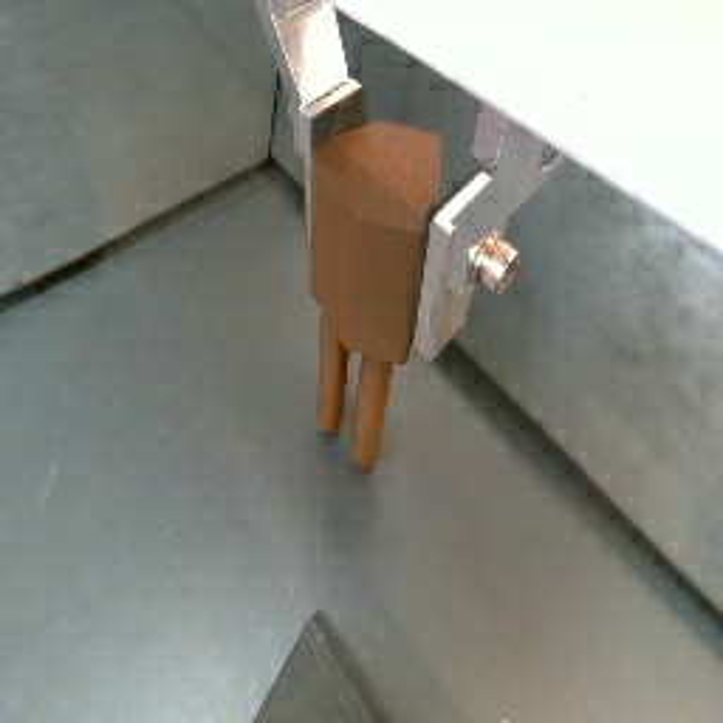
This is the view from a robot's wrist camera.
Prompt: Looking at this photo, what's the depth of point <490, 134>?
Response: It's about 0.108 metres away.

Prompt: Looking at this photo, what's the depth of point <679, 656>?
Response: It's about 0.166 metres away.

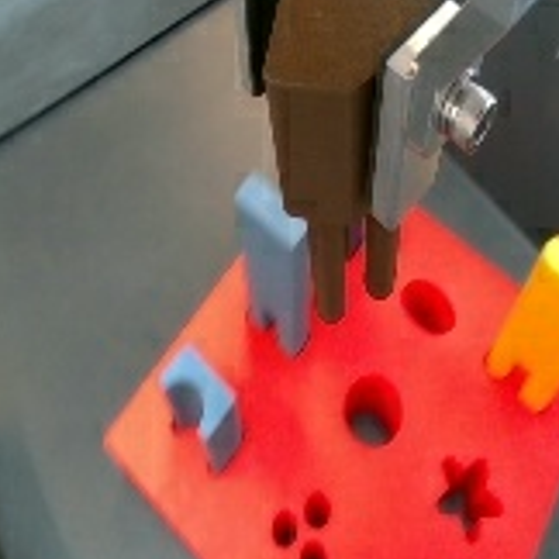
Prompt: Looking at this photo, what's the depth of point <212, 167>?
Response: It's about 0.478 metres away.

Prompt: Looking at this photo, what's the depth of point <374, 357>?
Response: It's about 0.352 metres away.

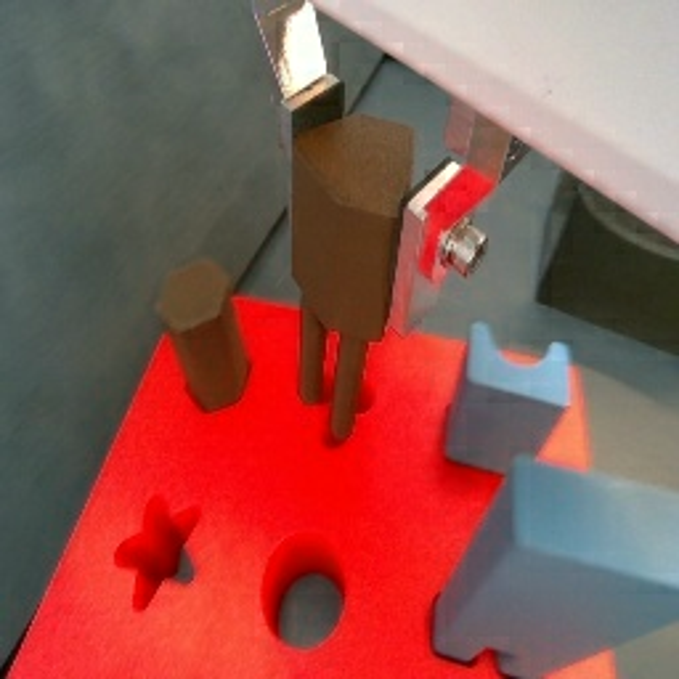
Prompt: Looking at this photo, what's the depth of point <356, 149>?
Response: It's about 0.134 metres away.

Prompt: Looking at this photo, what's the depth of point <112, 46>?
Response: It's about 0.273 metres away.

